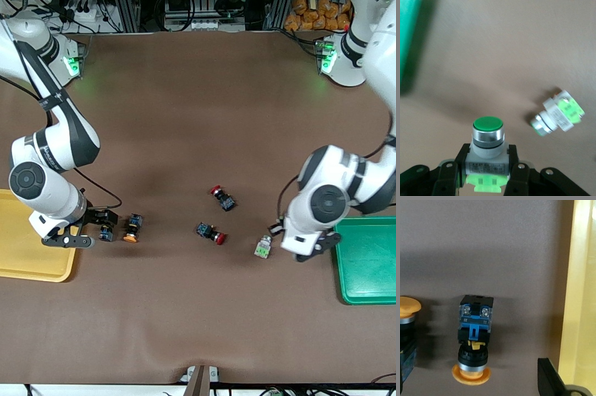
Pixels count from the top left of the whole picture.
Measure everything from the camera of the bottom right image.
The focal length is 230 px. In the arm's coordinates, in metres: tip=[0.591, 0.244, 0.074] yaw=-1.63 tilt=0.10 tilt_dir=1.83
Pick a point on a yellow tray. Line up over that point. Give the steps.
Yellow tray: at (578, 285)
Spot straight below the gripper: (477, 339)
Error right in the image ≈ 0.086 m
Error up in the image ≈ 0.048 m
Image right, in the arm's axes = (cos(yaw), sin(yaw)) = (cos(-1.63), sin(-1.63)) = (-0.059, -0.998)
Image up, in the arm's axes = (-sin(yaw), cos(yaw)) = (0.998, -0.059)
Move = error right * image right + error up * image up = 0.086 * (-0.059, -0.998) + 0.048 * (0.998, -0.059) = (0.043, -0.089) m
Goal = tip + move = (0.591, 0.244) + (0.043, -0.089) = (0.634, 0.155) m
Distance to move = sqrt(0.043^2 + (-0.089)^2) = 0.099 m
Lined up to begin with (within 0.02 m)? 0.099 >= 0.02, so no
